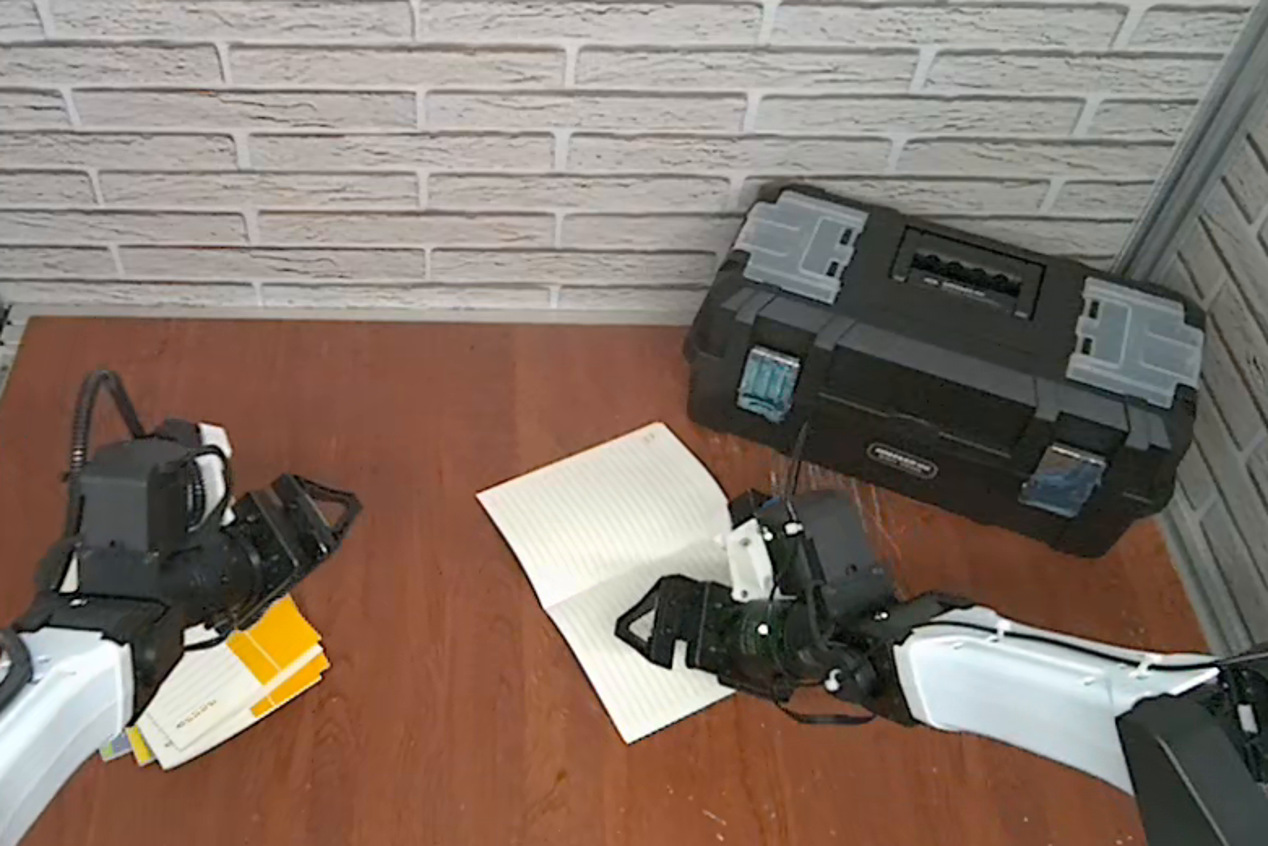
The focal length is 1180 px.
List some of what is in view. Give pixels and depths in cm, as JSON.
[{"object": "black grey toolbox", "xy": [1054, 397], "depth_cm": 94.4}]
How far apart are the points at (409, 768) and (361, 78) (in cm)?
60.0
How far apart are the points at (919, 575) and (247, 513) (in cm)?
60.1
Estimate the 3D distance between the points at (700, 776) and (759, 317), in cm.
38.5
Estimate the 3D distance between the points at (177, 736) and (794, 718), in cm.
45.8
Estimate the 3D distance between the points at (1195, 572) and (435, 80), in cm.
84.3
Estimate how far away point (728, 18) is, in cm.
101.2
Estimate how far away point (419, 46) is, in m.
1.039
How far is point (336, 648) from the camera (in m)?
0.988
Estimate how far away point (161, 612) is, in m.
0.669
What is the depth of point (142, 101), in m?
1.077
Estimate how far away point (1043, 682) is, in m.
0.580
